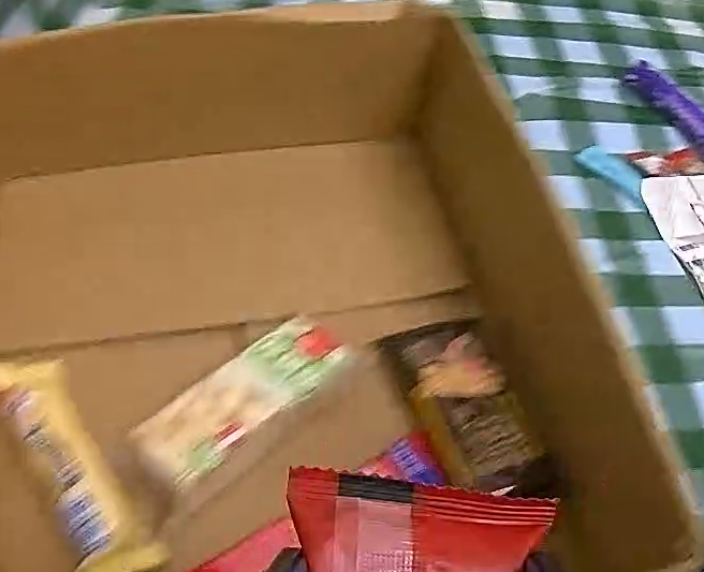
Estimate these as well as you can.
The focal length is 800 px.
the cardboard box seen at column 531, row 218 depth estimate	365 mm
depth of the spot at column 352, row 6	440 mm
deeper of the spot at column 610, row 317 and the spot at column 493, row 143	the spot at column 493, row 143
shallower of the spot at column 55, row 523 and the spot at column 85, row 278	the spot at column 55, row 523
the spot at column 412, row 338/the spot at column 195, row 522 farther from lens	the spot at column 412, row 338
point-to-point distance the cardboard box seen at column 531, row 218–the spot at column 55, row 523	260 mm
